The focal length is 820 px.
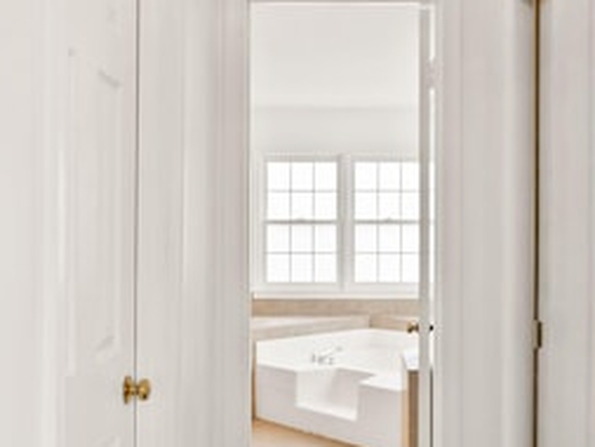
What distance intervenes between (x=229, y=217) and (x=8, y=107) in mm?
1679

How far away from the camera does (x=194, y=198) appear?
238cm

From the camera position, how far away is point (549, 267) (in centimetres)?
239

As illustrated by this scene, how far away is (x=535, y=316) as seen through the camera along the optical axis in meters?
2.55

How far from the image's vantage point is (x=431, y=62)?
114 inches

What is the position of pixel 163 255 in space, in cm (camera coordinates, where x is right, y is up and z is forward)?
(-34, -8, 209)

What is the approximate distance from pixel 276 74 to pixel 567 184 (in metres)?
4.36

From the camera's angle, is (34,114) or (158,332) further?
(158,332)

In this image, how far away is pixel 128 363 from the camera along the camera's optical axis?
6.54 feet

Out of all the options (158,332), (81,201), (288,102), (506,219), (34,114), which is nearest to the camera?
(34,114)

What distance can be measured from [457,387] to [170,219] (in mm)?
1161

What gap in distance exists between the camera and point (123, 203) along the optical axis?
6.49ft

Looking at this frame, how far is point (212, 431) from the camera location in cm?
260

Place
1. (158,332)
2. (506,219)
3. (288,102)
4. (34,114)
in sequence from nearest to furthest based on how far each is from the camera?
(34,114) → (158,332) → (506,219) → (288,102)

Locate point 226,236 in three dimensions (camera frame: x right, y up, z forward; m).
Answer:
(-0.23, -0.05, 2.72)

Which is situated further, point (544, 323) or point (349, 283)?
point (349, 283)

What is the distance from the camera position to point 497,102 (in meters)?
2.70

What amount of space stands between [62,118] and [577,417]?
145cm

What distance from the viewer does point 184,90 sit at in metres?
2.23

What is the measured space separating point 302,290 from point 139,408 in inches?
211

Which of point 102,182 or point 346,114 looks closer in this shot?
point 102,182

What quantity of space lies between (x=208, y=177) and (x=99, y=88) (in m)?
0.80

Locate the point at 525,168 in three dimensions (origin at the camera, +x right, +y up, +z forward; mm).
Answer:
(730, 175, 2571)
